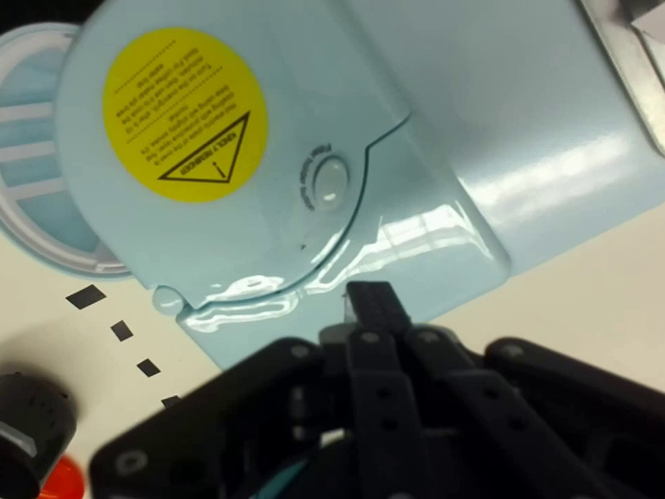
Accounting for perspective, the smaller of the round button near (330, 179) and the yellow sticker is the round button.
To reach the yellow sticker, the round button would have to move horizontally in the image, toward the left.
